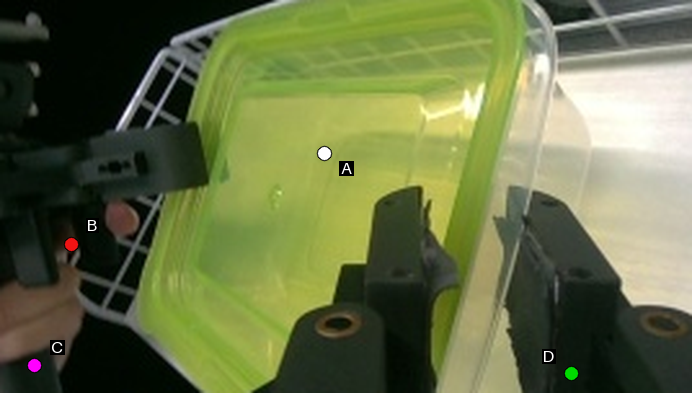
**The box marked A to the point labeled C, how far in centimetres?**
15.8

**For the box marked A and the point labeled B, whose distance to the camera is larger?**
point labeled B

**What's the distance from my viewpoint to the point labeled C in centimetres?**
24.7

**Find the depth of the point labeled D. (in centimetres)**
6.9

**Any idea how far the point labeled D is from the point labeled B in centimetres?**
22.7

